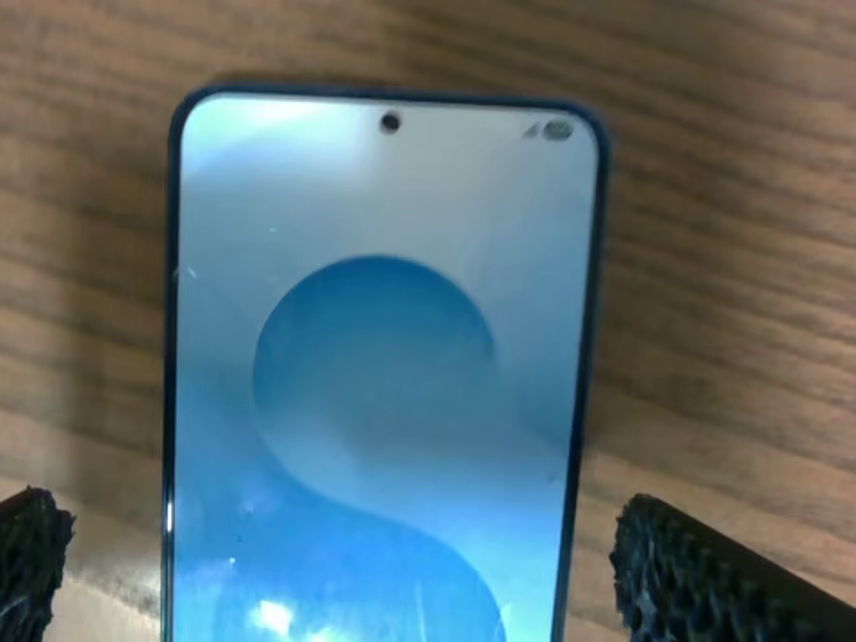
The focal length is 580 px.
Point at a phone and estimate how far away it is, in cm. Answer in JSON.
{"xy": [386, 213], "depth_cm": 10.1}
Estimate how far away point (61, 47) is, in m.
0.104
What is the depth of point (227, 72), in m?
0.105
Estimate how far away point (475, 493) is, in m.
0.107
